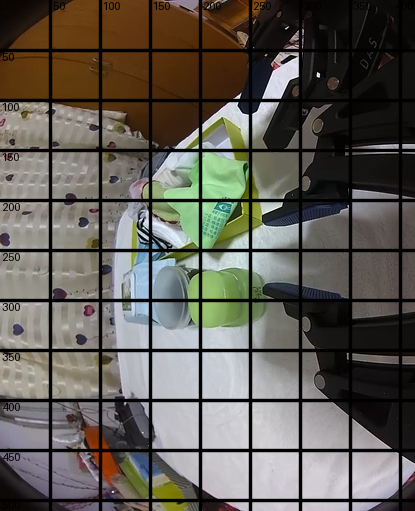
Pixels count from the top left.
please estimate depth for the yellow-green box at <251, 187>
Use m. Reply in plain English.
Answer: Roughly 0.193 metres.
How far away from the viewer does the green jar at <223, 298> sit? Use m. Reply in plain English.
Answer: The camera is 0.146 metres from the green jar at <223, 298>.
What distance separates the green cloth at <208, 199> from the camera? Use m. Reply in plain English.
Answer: The green cloth at <208, 199> sits about 0.187 metres away.
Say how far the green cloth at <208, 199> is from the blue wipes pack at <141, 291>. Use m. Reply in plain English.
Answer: Roughly 0.153 metres in a straight line.
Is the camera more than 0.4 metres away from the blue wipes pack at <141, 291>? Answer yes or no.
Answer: No
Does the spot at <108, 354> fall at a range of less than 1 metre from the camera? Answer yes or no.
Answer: Yes
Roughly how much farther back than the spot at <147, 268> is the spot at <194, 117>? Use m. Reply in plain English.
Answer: 0.613 metres.
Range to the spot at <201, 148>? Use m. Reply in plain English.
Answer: Maybe 0.207 metres.
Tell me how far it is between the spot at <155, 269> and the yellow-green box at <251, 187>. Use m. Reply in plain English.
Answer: It comes to 0.162 metres.
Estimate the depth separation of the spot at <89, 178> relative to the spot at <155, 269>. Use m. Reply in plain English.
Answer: I'd say 0.476 metres.
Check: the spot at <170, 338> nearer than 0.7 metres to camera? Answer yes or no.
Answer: Yes
